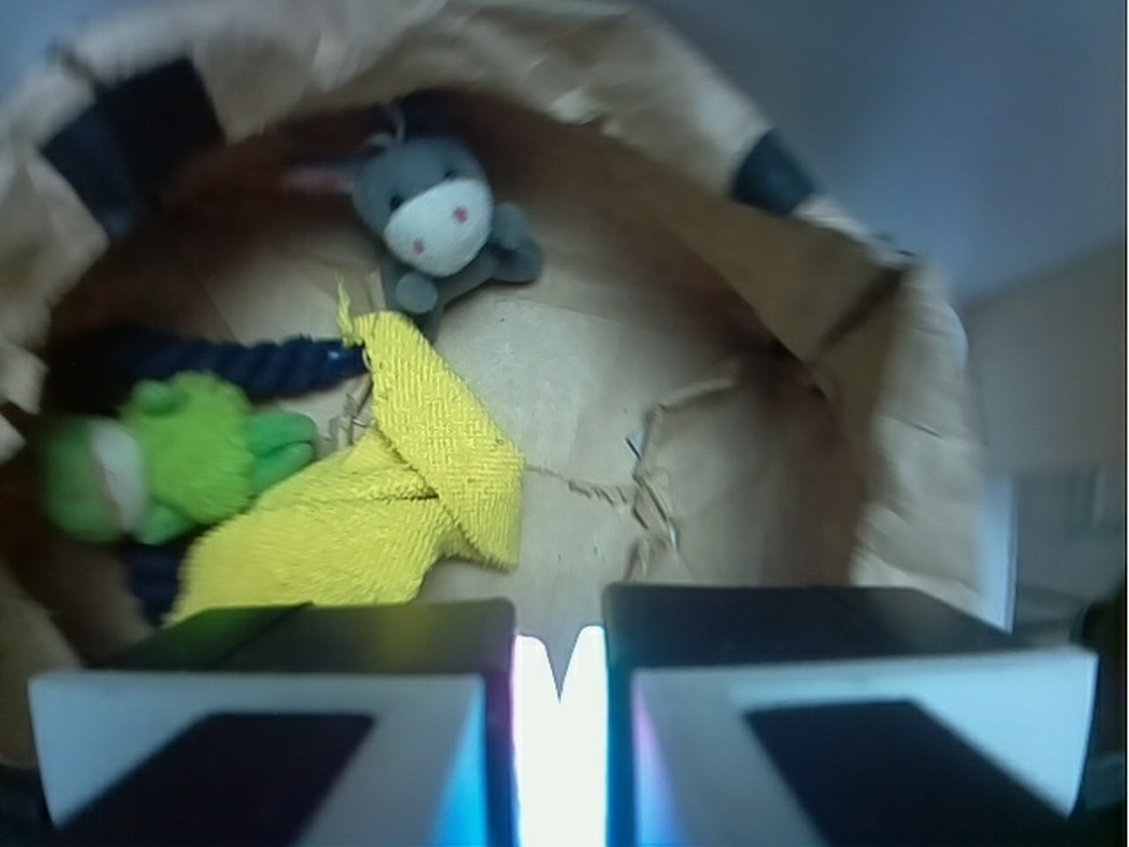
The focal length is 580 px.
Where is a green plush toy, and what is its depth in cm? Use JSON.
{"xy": [189, 454], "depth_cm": 16.5}
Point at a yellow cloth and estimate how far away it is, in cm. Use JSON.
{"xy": [355, 530], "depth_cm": 16.2}
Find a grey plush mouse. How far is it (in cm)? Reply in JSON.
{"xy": [420, 193], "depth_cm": 16.7}
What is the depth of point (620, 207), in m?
0.215
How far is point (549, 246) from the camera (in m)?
0.224
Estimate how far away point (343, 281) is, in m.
0.205
